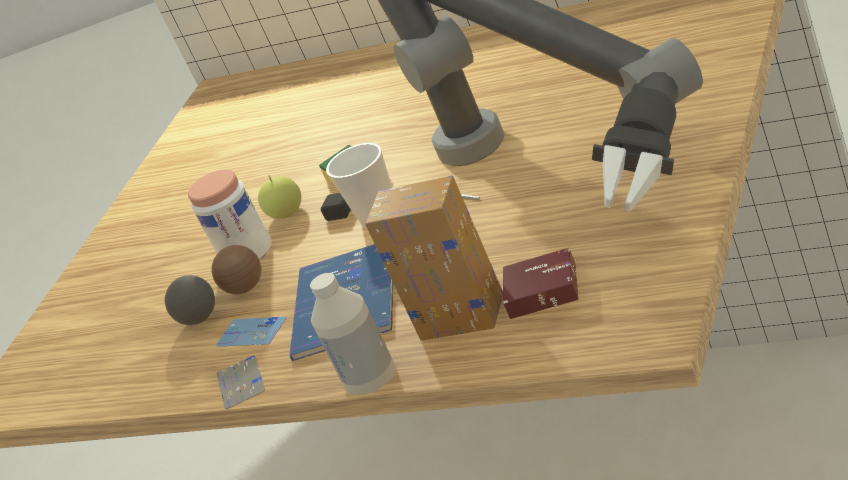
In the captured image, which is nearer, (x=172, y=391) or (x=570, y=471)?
(x=172, y=391)

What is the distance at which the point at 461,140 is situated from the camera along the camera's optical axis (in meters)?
2.20

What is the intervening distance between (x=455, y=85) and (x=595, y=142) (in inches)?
8.11

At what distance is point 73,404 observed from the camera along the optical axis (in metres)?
2.08

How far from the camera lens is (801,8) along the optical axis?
239.4 cm

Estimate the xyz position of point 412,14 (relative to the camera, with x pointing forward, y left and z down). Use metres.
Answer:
(2.135, 0.015, -0.302)

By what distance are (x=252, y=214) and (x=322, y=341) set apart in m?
0.40

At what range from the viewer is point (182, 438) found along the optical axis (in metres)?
3.24

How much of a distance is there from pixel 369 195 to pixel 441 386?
39.6 cm

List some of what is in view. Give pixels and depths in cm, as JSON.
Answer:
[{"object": "ball", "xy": [189, 300], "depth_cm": 208.7}, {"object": "plug", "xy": [335, 207], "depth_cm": 220.5}]

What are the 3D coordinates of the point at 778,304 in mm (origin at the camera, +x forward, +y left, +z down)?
(2749, -611, 111)

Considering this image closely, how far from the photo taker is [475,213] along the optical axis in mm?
2097

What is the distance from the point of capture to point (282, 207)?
224.7 centimetres

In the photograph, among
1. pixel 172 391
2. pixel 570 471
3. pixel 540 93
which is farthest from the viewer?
pixel 570 471

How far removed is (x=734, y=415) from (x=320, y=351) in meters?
0.98

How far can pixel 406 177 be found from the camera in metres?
2.25

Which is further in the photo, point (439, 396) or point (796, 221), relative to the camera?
point (796, 221)

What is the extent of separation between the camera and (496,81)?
2.38 m
